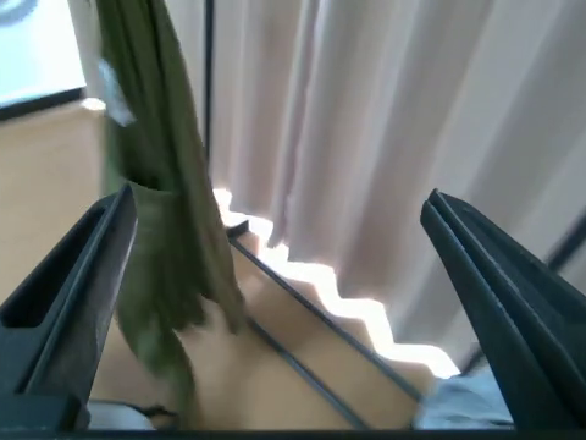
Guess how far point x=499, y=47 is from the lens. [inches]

approximately 24 inches

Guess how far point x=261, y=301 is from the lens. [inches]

approximately 42 inches

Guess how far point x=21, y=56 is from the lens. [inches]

approximately 59 inches

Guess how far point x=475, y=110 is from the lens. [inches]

approximately 27 inches

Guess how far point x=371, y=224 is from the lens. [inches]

approximately 36 inches

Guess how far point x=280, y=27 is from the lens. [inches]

approximately 31 inches

